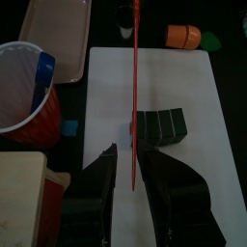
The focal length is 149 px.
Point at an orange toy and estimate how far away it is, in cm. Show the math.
Position in the image: (180, 35)
Edge pixels: (167, 35), (201, 39)
Span in the image = sqrt((201 - 167)^2 + (39 - 35)^2) = 34 px
Real span: about 7.7 cm
Distance = focal length * real span / span in the image = 149 * 7.7 / 34 = 33.7 cm
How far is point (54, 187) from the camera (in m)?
0.195
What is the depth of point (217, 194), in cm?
25.4
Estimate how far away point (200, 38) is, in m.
0.337
